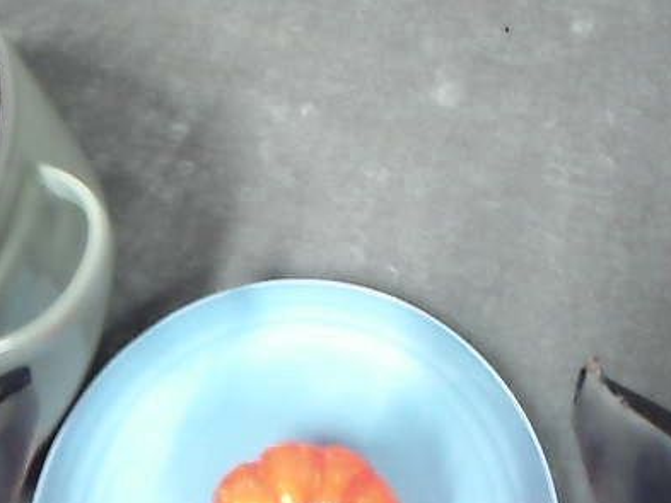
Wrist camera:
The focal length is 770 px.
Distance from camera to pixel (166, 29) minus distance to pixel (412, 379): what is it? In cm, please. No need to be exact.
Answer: Estimated 11 centimeters.
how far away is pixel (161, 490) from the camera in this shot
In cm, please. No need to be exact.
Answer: It's roughly 32 centimeters from the lens.
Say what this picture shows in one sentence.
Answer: A close-up view from a gripper shows a light blue plate with an orange-red, ribbed, pumpkin-like object on it, next to a pale mug on a grey surface.
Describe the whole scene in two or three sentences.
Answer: A round, light blue plate sits on a mottled grey surface, holding a bright orange-red object with a lobed, pumpkin-like outline. A pale mug with a curved handle is partly visible at the left edge. Dark gripper tips show at the lower left and lower right.
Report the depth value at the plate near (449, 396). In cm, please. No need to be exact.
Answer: 33 centimeters, roughly.
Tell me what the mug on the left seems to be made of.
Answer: Glazed ceramic, by the look of it
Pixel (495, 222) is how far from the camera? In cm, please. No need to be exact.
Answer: Close to 38 centimeters.
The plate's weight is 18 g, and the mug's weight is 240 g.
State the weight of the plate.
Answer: The plate weighs 18 g.
